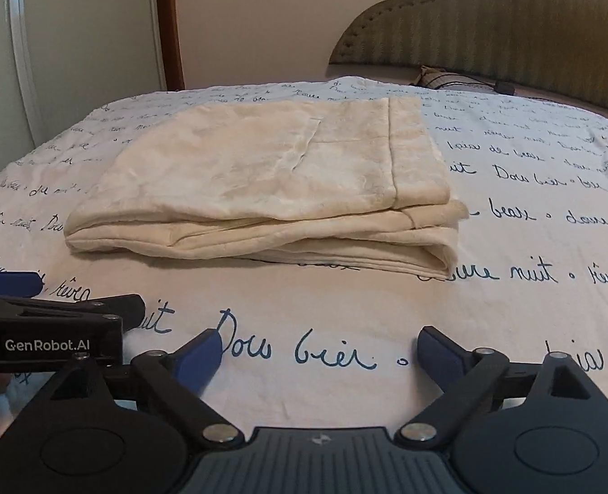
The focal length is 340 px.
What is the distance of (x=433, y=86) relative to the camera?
1.000 meters

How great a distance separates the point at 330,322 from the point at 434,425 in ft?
0.380

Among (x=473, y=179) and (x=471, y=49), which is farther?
(x=471, y=49)

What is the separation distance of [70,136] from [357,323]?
0.617m

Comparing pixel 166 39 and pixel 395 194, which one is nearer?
pixel 395 194

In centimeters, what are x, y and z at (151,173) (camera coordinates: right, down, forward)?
(-12.9, -6.2, 25.8)

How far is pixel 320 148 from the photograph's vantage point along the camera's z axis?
0.281 metres

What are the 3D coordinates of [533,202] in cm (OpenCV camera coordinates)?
(20.4, -4.2, 24.8)

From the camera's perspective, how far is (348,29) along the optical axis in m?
1.182

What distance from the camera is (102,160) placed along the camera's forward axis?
37.1cm

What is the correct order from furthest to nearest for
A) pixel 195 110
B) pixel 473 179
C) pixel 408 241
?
1. pixel 195 110
2. pixel 473 179
3. pixel 408 241

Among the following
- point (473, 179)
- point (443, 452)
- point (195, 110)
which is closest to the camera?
point (443, 452)

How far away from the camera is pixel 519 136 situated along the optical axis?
0.390 m

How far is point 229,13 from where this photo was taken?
1216 mm

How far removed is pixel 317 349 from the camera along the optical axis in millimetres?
161

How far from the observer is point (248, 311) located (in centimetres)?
18.3

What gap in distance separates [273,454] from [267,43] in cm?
156.5

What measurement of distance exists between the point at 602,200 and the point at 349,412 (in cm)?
33.6

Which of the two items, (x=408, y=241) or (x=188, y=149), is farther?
(x=188, y=149)

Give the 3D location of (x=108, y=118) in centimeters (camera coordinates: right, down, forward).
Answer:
(-40.6, -26.6, 57.1)

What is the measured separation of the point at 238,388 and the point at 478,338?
124 mm

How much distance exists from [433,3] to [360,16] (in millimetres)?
311

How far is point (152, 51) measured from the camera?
124.0 centimetres
